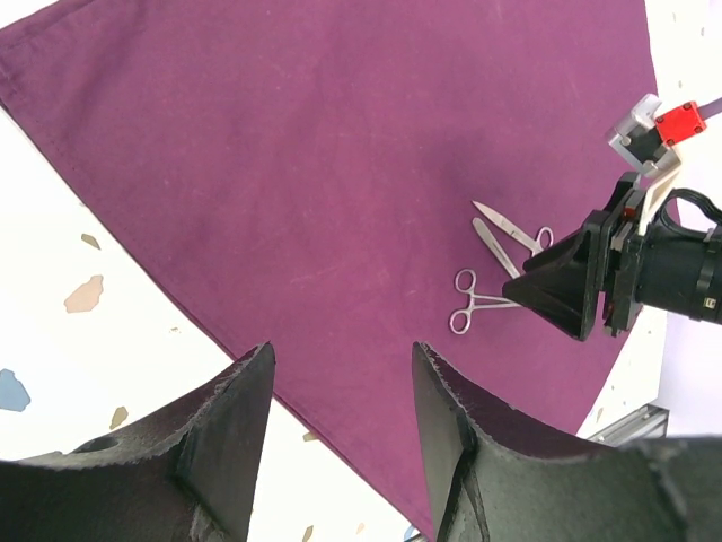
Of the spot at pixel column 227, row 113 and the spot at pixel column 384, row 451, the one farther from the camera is the spot at pixel column 384, row 451.
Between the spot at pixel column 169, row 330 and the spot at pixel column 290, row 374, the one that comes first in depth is the spot at pixel column 169, row 330.
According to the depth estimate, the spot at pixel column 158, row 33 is 21.5 centimetres from the camera.
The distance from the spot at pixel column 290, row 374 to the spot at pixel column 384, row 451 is 11.5 centimetres.
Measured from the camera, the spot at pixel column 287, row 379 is 28.6 centimetres away.
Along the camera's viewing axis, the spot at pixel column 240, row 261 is 25.7 centimetres out.
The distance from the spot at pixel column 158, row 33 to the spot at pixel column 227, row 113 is 4.8 centimetres.
